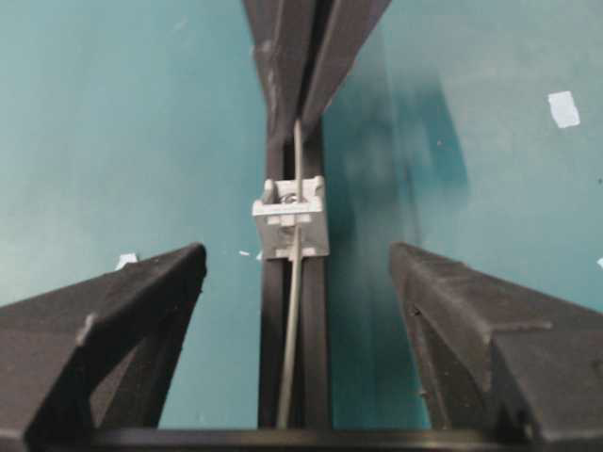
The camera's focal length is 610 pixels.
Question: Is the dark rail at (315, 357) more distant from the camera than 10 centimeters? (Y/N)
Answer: Y

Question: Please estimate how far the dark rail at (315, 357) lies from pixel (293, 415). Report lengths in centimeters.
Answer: 1.7 centimeters

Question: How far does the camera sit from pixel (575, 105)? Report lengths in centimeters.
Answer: 25.2 centimeters

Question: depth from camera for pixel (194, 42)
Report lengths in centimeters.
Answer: 29.1 centimeters

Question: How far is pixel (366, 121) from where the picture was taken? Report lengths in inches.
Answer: 10.2 inches

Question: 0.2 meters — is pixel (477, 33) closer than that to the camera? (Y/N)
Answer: N

